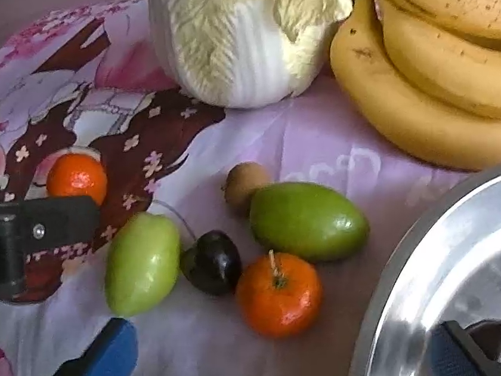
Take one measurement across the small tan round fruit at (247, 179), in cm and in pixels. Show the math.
True size ≈ 2.7 cm
Opposite edges: (228, 207), (259, 164)
Apparent size = √((259 - 228)² + (207 - 164)²) = 53 px
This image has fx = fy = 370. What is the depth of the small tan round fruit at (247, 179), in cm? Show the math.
Distance from the camera = focal length · true size / apparent size = 370 · 2.7 / 53 = 18.8 cm
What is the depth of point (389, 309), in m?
0.13
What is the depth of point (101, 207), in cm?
21.6
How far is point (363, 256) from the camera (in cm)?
17.7
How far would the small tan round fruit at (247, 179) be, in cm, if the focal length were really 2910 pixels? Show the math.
Distance from the camera = focal length · true size / apparent size = 2910 · 2.7 / 53 = 148.2 cm
